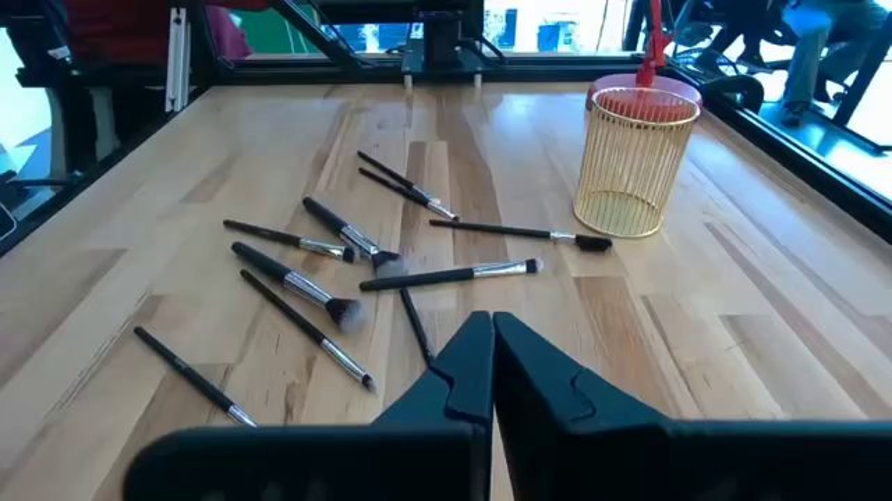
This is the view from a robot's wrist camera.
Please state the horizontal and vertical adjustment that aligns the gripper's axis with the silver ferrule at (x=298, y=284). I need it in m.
left: 0.120 m / down: 0.075 m
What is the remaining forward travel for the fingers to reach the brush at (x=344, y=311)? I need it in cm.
16.0 cm
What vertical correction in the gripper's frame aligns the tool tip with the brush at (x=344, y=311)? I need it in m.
down: 0.080 m
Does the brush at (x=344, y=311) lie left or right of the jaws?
left
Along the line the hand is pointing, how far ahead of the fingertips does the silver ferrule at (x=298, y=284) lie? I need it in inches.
7.4 in
